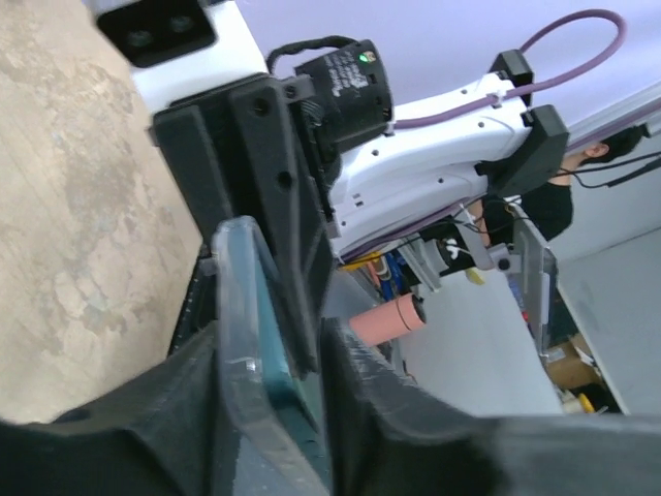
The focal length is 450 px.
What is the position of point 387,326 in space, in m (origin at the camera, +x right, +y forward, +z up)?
(0.104, 0.820, -0.143)

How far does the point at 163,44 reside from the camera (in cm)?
18.8

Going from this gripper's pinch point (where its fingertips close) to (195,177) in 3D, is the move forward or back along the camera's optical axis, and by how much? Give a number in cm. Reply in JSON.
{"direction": "forward", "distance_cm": 4.5}

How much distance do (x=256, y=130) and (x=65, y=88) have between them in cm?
41.7

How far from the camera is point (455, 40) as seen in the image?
0.665 m

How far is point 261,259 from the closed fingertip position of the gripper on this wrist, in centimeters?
2.6

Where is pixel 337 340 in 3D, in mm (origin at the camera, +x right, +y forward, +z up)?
(2, 119, -25)

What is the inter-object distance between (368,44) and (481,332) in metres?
2.740

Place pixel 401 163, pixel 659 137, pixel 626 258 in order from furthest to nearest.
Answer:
pixel 626 258 → pixel 659 137 → pixel 401 163

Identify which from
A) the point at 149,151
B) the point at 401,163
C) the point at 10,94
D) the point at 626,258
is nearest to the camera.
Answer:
the point at 401,163

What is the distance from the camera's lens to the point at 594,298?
305.5 cm

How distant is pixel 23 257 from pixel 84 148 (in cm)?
16.4

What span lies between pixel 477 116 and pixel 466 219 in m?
0.511

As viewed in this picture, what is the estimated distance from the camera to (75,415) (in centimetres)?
6.8

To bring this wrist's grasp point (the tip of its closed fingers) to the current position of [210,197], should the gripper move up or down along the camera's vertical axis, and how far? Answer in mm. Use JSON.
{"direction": "up", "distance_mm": 49}

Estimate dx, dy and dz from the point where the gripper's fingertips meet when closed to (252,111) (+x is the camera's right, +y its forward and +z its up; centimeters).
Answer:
(-1.7, 4.2, 8.5)

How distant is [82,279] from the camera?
0.395 metres

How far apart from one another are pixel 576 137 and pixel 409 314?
39.8 centimetres

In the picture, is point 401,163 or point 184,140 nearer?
point 184,140

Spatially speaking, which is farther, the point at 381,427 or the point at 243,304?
the point at 243,304

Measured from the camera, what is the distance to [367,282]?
41.24 inches

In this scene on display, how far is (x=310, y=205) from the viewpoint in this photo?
21.8 centimetres

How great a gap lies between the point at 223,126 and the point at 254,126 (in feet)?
0.055

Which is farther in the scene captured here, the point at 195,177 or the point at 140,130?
the point at 140,130

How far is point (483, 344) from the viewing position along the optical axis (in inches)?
107.61

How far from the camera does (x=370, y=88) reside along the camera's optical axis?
27.9 centimetres

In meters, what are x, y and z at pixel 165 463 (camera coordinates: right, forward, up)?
(-0.027, 0.070, -0.035)
